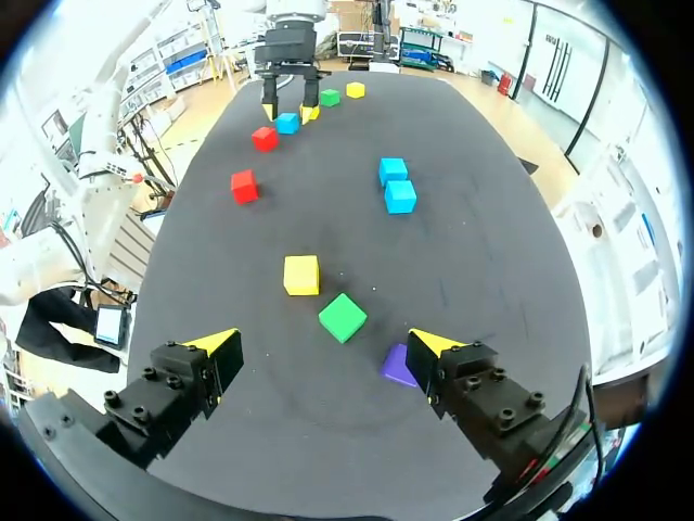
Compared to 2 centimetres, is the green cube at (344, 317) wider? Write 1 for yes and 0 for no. 1
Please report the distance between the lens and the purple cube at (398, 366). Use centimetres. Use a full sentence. The z-distance from the camera to the purple cube at (398, 366) is 16.4 centimetres.
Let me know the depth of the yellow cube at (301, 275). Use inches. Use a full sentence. From where the picture was taken, the yellow cube at (301, 275) is about 8.1 inches away.
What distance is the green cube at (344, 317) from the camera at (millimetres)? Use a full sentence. The z-distance from the camera to the green cube at (344, 317) is 187 millimetres.
